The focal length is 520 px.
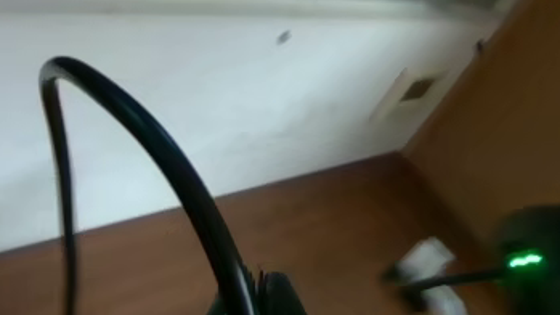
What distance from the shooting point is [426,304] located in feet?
1.384

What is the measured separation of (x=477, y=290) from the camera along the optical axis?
0.996 m

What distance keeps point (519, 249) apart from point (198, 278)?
500 mm

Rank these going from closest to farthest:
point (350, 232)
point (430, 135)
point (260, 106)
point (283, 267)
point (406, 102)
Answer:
1. point (260, 106)
2. point (283, 267)
3. point (350, 232)
4. point (406, 102)
5. point (430, 135)

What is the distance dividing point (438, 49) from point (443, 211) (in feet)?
1.218

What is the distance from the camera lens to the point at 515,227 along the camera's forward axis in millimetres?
366

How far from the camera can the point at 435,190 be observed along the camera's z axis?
1.180 m

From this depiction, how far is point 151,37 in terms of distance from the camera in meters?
0.533

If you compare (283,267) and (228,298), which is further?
(283,267)

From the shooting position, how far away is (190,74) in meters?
0.612

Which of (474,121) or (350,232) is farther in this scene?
(474,121)

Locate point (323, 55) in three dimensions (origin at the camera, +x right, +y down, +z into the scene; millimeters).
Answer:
(62, -147, 743)

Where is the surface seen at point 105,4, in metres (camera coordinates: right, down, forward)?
(-0.163, -0.143, 0.470)

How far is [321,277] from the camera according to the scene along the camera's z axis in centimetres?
86.1

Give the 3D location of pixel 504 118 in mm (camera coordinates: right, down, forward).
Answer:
(446, -79, 1042)

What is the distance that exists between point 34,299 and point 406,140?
2.757 ft

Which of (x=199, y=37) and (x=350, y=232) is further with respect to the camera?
(x=350, y=232)

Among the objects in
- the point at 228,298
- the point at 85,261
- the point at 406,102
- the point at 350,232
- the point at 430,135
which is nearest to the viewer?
the point at 228,298

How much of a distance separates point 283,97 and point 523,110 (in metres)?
0.524

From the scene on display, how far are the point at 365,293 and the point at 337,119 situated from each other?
295 millimetres

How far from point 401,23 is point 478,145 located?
0.407m

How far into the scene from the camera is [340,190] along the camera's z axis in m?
1.035

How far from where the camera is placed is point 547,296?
34.7cm
